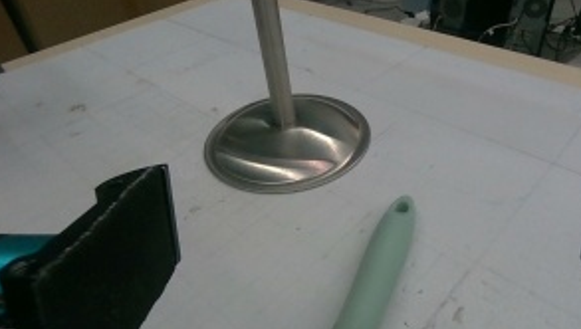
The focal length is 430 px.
[INFO] depth at pixel <193, 197>: 0.342 meters
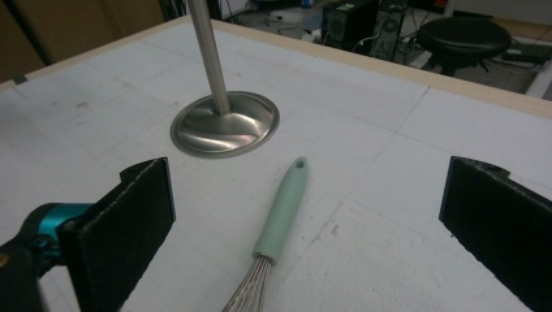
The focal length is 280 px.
[INFO] depth at pixel <59, 190>: 0.313 meters
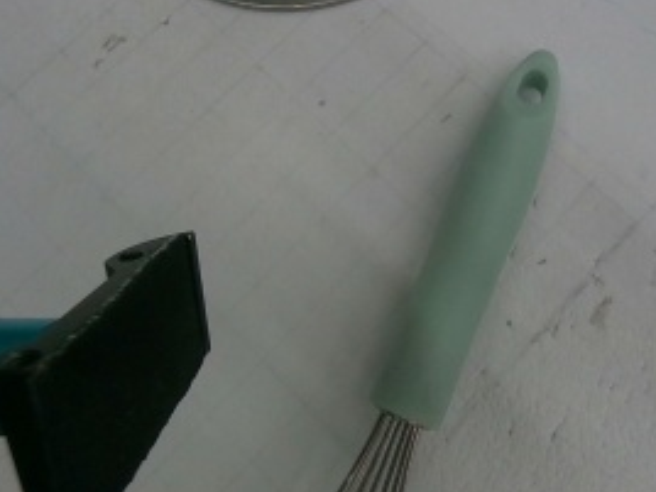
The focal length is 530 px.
[INFO] depth at pixel <64, 248>: 0.194 meters
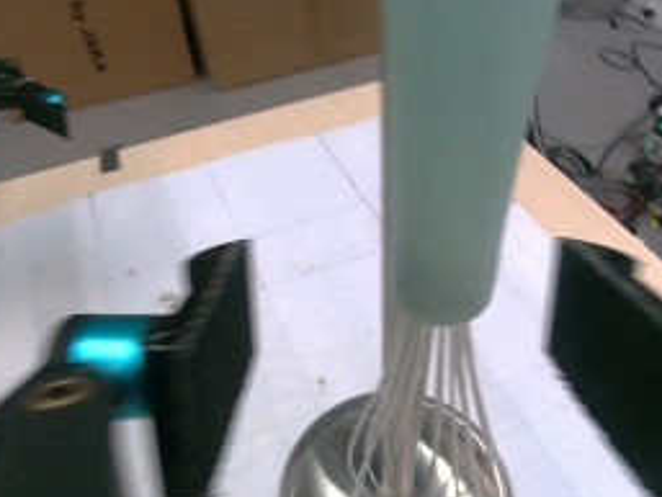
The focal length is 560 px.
[INFO] depth at pixel <629, 178>: 1.529 meters
